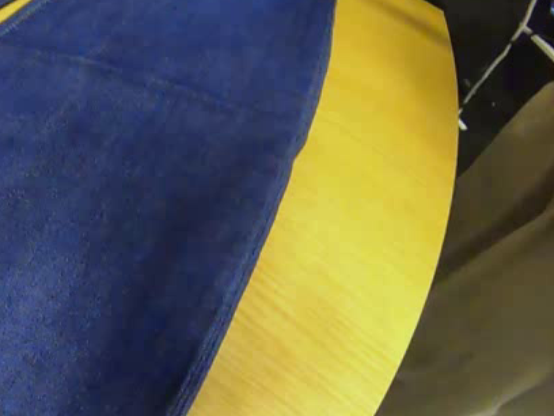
Q1. Looking at this photo, what's the depth of the spot at (80,252)? Use cm.
A1. approx. 16.1 centimetres

Q2. How far from the camera would you say the spot at (247,78) is? Use cm.
A2. approx. 25.2 centimetres

Q3. How far is the spot at (86,336) from where the picture was taken? Use cm.
A3. approx. 14.5 centimetres

Q4. I'd like the distance from the camera to the wooden table at (355,278). Use cm.
A4. approx. 20.9 centimetres

Q5. What depth does the camera see the spot at (86,294) at? Use cm.
A5. approx. 15.4 centimetres

